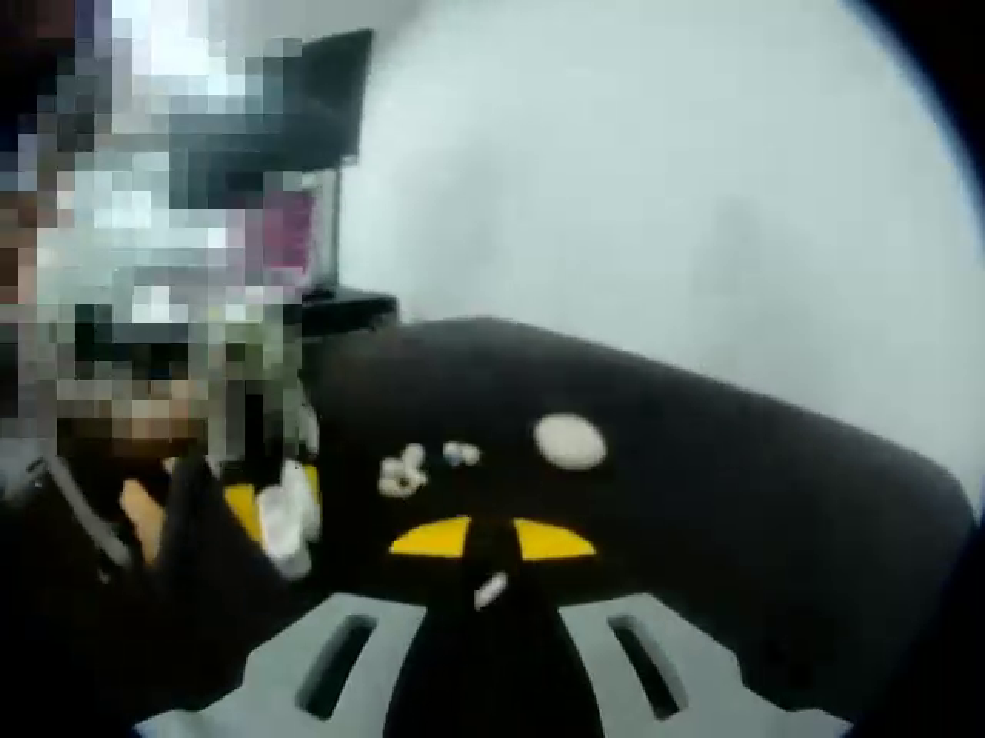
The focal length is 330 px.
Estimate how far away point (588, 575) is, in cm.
6.8
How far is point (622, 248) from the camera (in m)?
0.54
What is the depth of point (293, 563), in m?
0.12
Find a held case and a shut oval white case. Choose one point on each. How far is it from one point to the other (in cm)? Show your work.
Held case: at (285, 518), depth ~ 13.5 cm
Shut oval white case: at (570, 442), depth ~ 24.1 cm
Gap across the image ~ 17.1 cm
Depth gap = 24.1 - 13.5 = 10.6 cm
Distance = sqrt(gap across the image**2 + depth gap**2) = sqrt(17.1**2 + 10.6**2) = 20.1 cm
